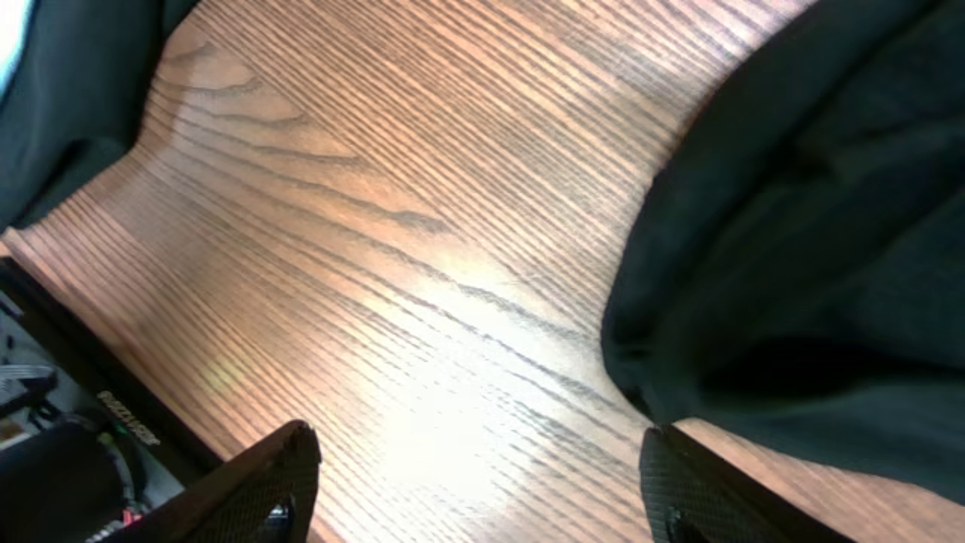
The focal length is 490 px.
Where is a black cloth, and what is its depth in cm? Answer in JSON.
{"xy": [786, 315], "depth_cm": 16.4}
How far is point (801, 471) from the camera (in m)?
0.175
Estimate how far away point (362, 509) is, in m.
0.253
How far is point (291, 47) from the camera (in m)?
0.210
